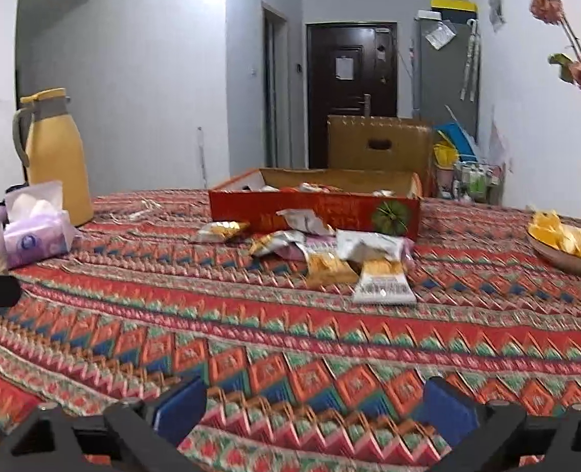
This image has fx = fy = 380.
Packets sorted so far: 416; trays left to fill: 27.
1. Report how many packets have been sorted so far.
416 packets
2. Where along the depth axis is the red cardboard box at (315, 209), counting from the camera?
~1.8 ft
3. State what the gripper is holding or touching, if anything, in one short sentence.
The gripper isn't holding anything.
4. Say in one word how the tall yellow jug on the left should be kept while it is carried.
Upright
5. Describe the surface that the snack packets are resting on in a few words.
a table with a patterned cloth
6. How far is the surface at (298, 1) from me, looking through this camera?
~14.2 ft
